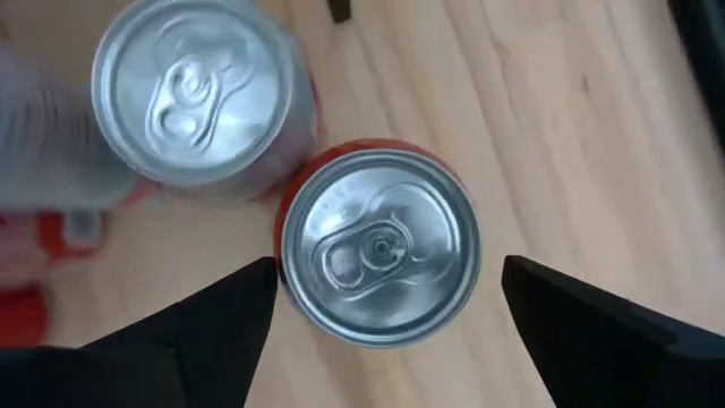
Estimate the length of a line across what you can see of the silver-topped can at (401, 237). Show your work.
True span: about 5.6 cm
Edge pixels: (280, 268), (476, 219)
Span in pixels = sqrt((476 - 280)^2 + (268 - 219)^2) = 202 px
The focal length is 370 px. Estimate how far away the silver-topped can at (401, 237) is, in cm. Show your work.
Depth = focal length * true span / span in pixels = 370 * 5.6 / 202 = 10.3 cm
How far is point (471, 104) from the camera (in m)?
0.222
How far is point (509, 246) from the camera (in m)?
0.222
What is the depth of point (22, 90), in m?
0.108
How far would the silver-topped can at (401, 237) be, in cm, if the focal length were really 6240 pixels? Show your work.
Depth = focal length * true span / span in pixels = 6240 * 5.6 / 202 = 173.0 cm
